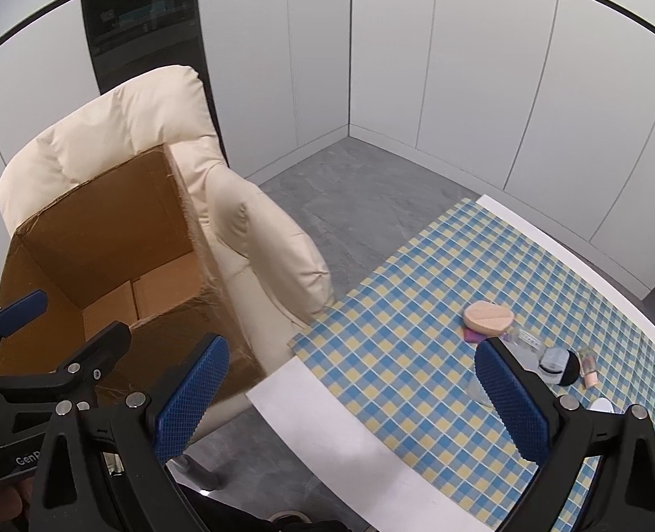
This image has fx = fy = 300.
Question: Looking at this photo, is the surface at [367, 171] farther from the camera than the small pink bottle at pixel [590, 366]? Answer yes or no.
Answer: Yes

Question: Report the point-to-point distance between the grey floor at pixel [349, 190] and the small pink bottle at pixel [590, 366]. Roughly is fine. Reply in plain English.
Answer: About 45 inches.

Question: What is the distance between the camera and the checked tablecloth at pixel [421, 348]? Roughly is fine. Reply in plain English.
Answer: Close to 13 inches.

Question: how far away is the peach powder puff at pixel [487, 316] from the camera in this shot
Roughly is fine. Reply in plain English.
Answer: 13 inches.

